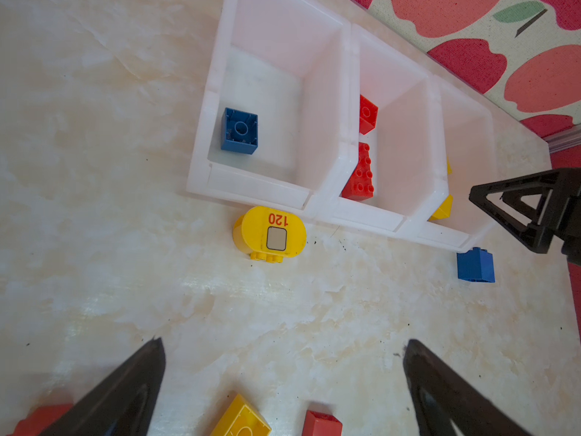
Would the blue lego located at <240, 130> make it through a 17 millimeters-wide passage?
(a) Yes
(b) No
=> (b)
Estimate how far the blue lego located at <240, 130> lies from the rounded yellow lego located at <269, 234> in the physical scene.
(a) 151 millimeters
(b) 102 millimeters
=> (b)
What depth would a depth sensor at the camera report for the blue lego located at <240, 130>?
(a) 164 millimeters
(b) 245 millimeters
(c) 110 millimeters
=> (b)
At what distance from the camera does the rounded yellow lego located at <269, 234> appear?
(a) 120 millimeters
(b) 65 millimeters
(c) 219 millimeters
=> (c)
